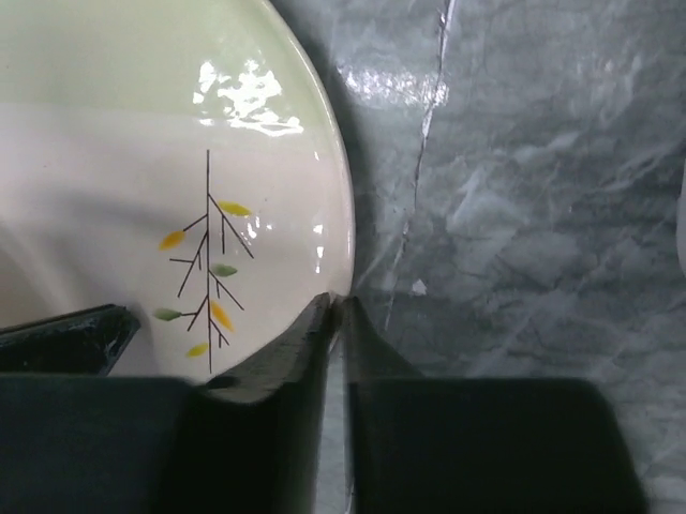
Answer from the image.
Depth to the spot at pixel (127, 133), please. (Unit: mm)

160mm

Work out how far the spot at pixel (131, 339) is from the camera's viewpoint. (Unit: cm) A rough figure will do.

19cm

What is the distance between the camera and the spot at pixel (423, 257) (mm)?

148mm

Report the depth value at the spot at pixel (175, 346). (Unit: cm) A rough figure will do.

18cm

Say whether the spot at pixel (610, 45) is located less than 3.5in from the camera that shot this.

nope

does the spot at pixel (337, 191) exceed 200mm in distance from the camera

nope

